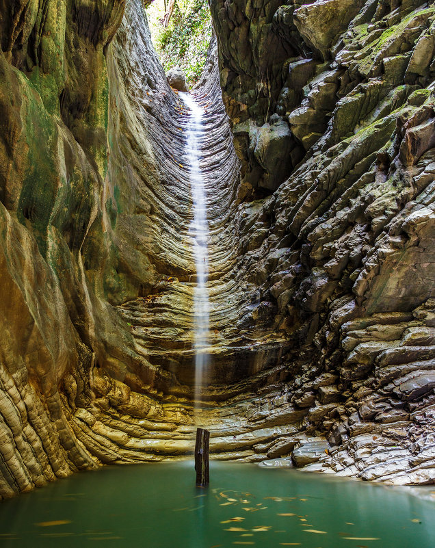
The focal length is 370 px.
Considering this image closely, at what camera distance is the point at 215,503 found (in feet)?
16.0

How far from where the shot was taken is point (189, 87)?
31047 millimetres

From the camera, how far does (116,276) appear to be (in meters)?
10.7

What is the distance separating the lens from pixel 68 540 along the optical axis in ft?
12.1

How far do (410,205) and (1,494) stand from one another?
8.28 m

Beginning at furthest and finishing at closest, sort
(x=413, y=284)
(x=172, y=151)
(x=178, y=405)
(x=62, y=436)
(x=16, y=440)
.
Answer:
(x=172, y=151), (x=178, y=405), (x=413, y=284), (x=62, y=436), (x=16, y=440)

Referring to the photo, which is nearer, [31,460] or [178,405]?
[31,460]

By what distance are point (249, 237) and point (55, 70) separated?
7609 millimetres

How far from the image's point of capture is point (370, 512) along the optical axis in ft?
14.5

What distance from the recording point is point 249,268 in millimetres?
11969

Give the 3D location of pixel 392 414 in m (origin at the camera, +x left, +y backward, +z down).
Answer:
(-3.11, -6.63, 2.49)

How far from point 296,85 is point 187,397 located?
1045 cm

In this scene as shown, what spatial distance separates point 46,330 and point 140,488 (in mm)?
2907

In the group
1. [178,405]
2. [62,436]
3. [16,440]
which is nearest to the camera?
[16,440]

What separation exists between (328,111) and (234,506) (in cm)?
1045

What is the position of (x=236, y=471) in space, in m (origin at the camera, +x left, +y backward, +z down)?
(-0.34, -6.69, 3.53)

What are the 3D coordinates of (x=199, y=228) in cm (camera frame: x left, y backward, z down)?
(74, -1530, -184)

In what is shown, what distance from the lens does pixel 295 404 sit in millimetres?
8273

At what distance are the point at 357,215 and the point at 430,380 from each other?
3785 millimetres

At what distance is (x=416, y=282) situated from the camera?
296 inches

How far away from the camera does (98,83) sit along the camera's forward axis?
868 centimetres

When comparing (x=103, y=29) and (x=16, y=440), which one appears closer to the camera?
(x=16, y=440)

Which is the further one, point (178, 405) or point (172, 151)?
point (172, 151)
